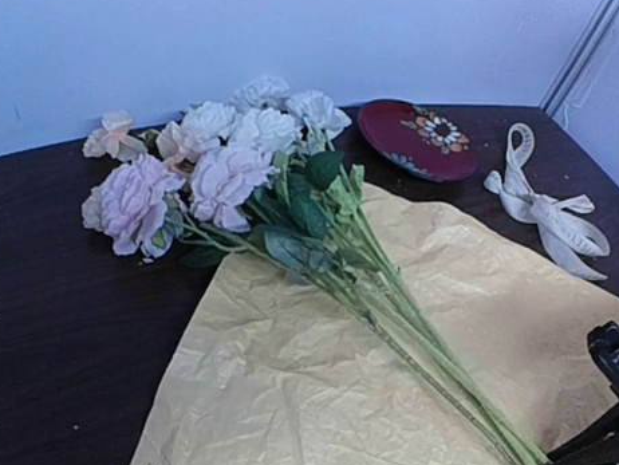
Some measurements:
Operator: Find the depth of the spot at pixel (350, 75). Reply in plain English.
Robot: Along the camera's viewing axis, the spot at pixel (350, 75) is 546mm out.
Operator: Depth to the spot at pixel (342, 192), please. Reply in plain English.
Robot: The depth at the spot at pixel (342, 192) is 401mm.
Operator: How far off is the spot at pixel (527, 448) from whoever took this picture? Reply in plain English.
Robot: The distance from the camera to the spot at pixel (527, 448) is 291mm.
Operator: Depth of the spot at pixel (64, 267) from the viewer? Reply in plain English.
Robot: In camera coordinates, the spot at pixel (64, 267) has a depth of 318mm.
Operator: What's the range from the camera to the spot at pixel (83, 140)? Reply in plain English.
Robot: As far as I can tell, the spot at pixel (83, 140) is 417mm from the camera.
Operator: camera to the spot at pixel (259, 115) distance pls
Reply in plain English.
Robot: The spot at pixel (259, 115) has a depth from the camera of 390mm.
Operator: Estimate how far the spot at pixel (342, 192) lies from the spot at pixel (83, 140) in the physical scene. Reply in plain English.
Robot: The direct distance between the spot at pixel (83, 140) and the spot at pixel (342, 192) works out to 267mm.
Operator: Give the depth of the spot at pixel (140, 60) relative to the camera. Reply in plain English.
Robot: The spot at pixel (140, 60) sits 406mm from the camera.
